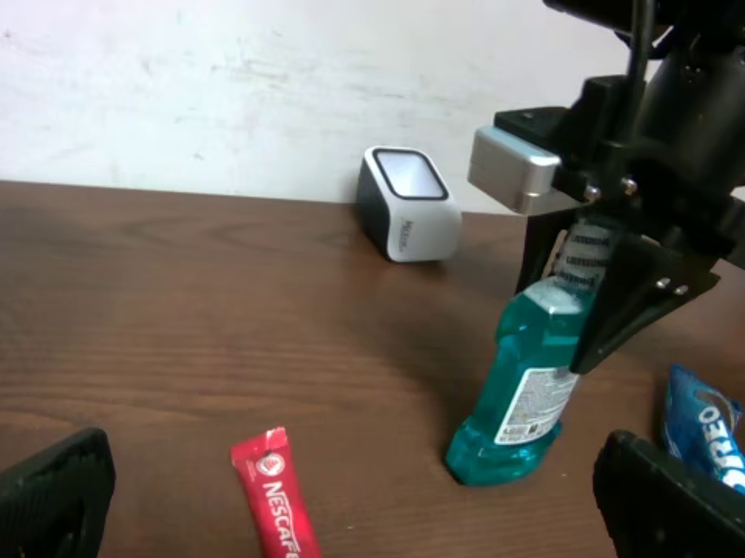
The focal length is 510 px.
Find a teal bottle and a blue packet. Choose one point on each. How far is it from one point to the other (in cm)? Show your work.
Teal bottle: at (505, 439), depth ≈ 28.2 cm
Blue packet: at (705, 413), depth ≈ 33.1 cm
Gap across the image ≈ 14.8 cm
Depth gap = 33.1 − 28.2 = 4.9 cm
Distance = √(gap across the image² + depth gap²) = √(14.8² + 4.9²) = 15.6 cm
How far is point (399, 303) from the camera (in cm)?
47.2
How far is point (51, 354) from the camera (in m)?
0.34
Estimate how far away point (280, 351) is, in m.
0.38
